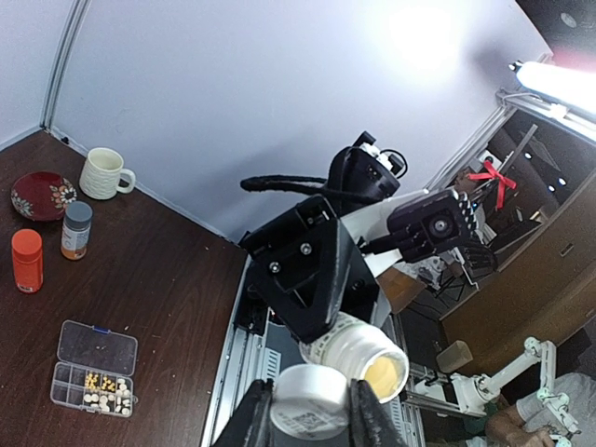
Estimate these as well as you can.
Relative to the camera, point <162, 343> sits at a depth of 50.1 cm.
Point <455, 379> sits 90.0 cm from the camera.
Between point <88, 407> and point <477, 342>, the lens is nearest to point <88, 407>.
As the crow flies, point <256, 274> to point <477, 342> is 297.1 cm.
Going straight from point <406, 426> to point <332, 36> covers 95.3 cm.
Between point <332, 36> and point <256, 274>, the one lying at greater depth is point <332, 36>.
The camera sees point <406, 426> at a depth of 67.9 cm.
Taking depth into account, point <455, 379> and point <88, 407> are 102.6 cm apart.
